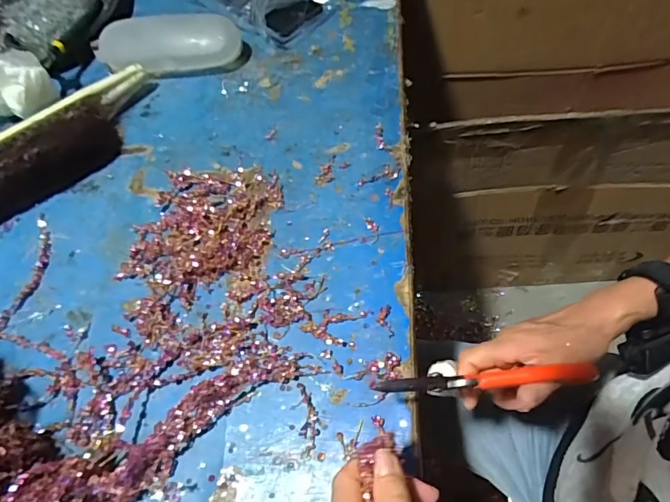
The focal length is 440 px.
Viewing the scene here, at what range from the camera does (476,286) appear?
1108mm

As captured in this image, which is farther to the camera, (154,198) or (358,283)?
(154,198)

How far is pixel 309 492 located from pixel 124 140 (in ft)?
1.43

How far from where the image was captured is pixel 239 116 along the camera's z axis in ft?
1.76

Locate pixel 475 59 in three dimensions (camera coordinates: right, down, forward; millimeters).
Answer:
(297, -393, 936)

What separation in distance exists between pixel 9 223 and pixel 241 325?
0.947 feet

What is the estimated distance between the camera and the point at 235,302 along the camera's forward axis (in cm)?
41.4

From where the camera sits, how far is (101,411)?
38.5 cm

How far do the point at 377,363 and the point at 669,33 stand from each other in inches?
37.72

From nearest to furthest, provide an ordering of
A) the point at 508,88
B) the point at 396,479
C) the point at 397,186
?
the point at 396,479, the point at 397,186, the point at 508,88

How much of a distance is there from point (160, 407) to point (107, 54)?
0.43m

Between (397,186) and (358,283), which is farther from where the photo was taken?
(397,186)

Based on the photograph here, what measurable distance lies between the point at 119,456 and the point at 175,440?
0.137ft

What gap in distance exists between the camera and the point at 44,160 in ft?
1.65

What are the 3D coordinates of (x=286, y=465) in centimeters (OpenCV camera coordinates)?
(-3.7, 16.8, 33.6)

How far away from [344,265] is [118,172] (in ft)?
0.92

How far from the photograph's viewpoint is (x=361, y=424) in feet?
1.11

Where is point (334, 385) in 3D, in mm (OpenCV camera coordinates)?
(1, 112, 358)

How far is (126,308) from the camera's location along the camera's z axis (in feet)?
1.43

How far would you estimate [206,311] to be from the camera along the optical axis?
41.6cm

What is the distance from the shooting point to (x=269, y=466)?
33.8 cm

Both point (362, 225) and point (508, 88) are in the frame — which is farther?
point (508, 88)

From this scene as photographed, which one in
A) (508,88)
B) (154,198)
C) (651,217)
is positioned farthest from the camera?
(508,88)
